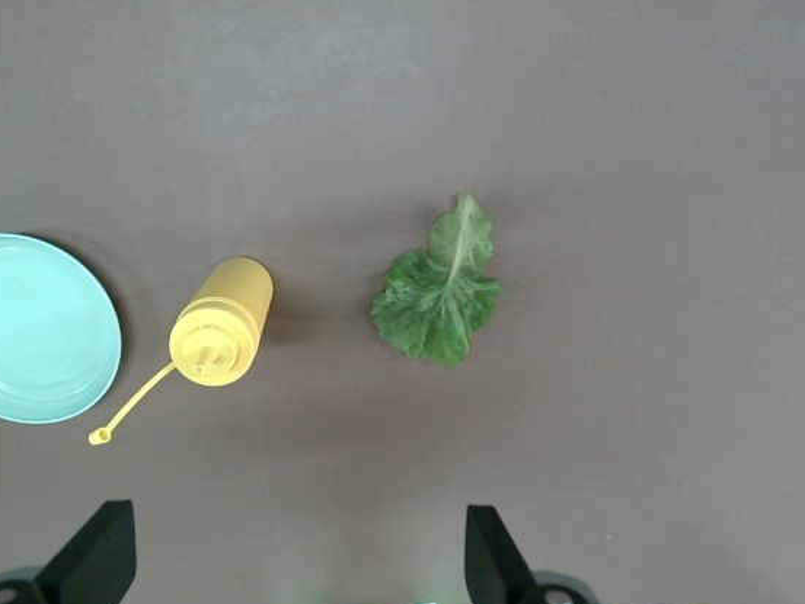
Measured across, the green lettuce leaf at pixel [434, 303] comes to 106 mm.
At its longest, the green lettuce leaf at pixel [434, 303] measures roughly 157 mm.
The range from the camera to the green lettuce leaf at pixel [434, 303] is 554 mm.
